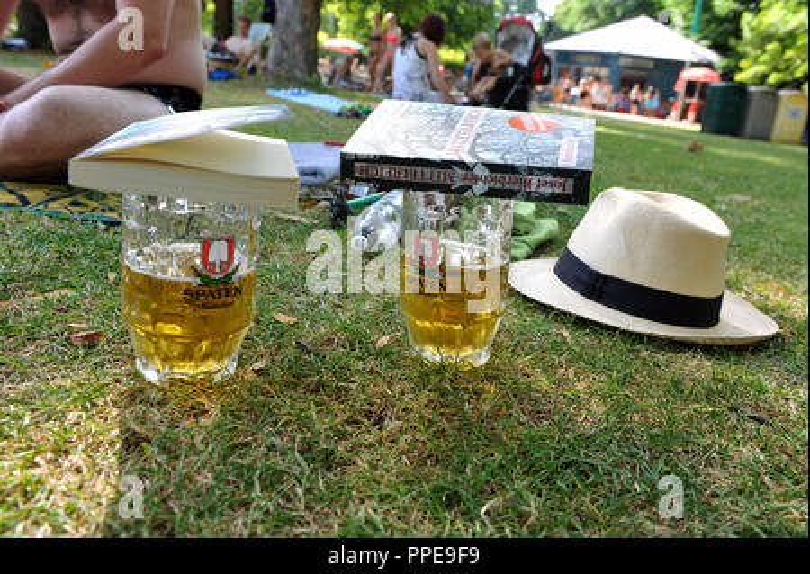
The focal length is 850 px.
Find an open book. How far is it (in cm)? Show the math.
Position in the image: (195, 159)
Endpoints: (72, 159), (294, 162)
Apparent size = sqrt((294 - 72)**2 + (162 - 159)**2) = 222 px
Actual size ~ 17.1 cm
Depth = focal length * actual size / apparent size = 850 * 17.1 / 222 = 65.5 cm
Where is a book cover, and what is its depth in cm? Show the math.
Position in the image: (472, 152)
Endpoints: (344, 146), (593, 159)
Apparent size = sqrt((593 - 344)**2 + (159 - 146)**2) = 249 px
Actual size ~ 20.9 cm
Depth = focal length * actual size / apparent size = 850 * 20.9 / 249 = 71.3 cm
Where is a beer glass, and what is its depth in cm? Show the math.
Position in the image: (188, 285)
Endpoints: (188, 200), (188, 380)
Apparent size = 380 - 200 = 180 px
Actual size ~ 15.2 cm
Depth = focal length * actual size / apparent size = 850 * 15.2 / 180 = 71.8 cm
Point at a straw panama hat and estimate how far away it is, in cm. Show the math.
Position in the image: (647, 270)
Endpoints: (513, 263), (773, 321)
Apparent size = sqrt((773 - 513)**2 + (321 - 263)**2) = 266 px
Actual size ~ 30.3 cm
Depth = focal length * actual size / apparent size = 850 * 30.3 / 266 = 96.8 cm
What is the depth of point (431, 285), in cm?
77.9
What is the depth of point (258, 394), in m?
0.757
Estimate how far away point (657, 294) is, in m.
0.955
